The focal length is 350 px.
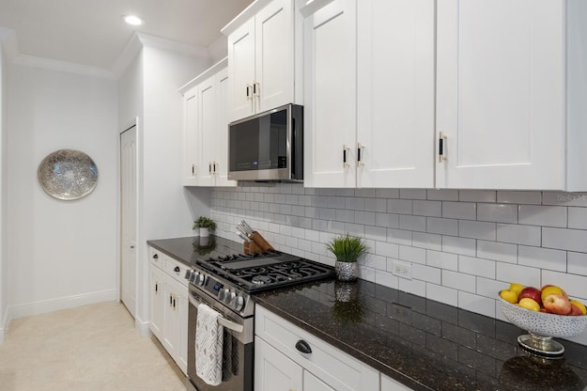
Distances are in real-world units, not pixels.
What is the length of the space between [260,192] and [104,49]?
95.9 inches

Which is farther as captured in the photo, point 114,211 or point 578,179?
point 114,211

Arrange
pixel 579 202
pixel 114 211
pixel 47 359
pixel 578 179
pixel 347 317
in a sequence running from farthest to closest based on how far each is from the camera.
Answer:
pixel 114 211
pixel 47 359
pixel 347 317
pixel 579 202
pixel 578 179

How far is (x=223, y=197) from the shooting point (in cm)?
355

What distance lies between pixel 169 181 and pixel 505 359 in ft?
10.4

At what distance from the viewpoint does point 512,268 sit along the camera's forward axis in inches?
53.2

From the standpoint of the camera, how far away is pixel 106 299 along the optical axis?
444 cm

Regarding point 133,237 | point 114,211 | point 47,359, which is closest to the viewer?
point 47,359

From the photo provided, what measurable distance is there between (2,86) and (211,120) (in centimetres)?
217

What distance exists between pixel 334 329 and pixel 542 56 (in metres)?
1.11

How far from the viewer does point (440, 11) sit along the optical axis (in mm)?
1241

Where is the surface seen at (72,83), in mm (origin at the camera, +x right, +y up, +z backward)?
(-2690, 1368, -4215)

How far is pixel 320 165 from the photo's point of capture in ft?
5.85

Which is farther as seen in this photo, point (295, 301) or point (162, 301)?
point (162, 301)

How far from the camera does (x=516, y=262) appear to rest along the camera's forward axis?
1.34m

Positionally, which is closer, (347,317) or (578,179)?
(578,179)

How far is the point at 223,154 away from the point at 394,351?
215cm

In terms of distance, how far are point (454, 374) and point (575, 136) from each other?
76 cm

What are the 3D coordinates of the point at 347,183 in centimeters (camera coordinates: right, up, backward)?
(25, 5, -163)

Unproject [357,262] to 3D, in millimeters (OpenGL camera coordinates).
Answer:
(367, -386, -1989)

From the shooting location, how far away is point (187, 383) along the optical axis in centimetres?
234

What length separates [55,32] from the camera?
332cm

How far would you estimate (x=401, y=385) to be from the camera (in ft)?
3.38
